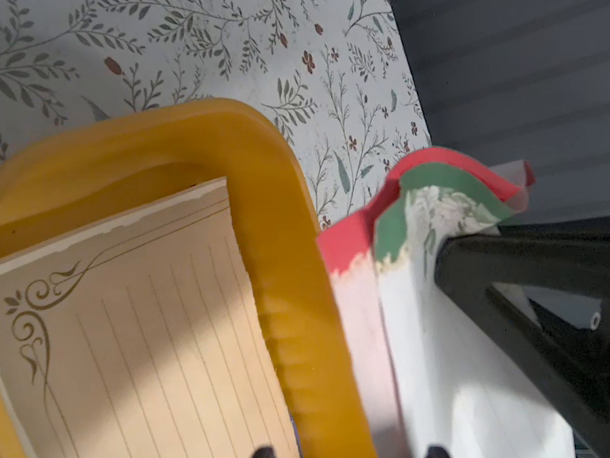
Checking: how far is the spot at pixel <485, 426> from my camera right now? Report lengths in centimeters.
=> 15.9 centimeters
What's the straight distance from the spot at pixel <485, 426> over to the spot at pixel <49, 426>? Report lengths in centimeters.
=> 15.7 centimeters
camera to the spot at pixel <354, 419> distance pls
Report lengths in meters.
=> 0.281 meters
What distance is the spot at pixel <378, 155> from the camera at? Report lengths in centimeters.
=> 46.9 centimeters
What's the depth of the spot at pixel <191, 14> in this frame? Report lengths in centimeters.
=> 29.9 centimeters
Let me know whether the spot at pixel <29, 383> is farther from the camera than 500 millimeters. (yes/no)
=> no
